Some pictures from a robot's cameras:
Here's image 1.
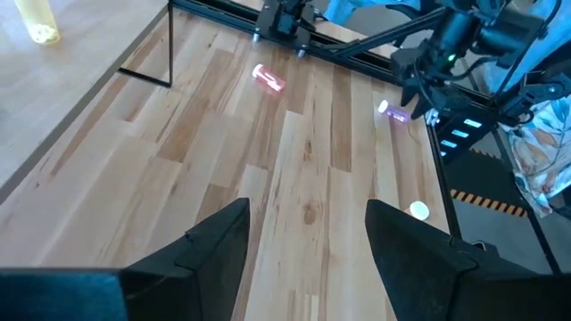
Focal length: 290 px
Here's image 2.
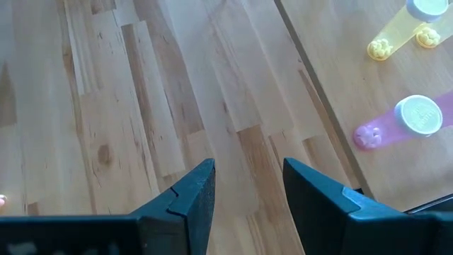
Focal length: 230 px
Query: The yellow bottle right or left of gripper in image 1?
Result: left
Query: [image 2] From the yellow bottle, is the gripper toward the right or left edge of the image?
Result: left
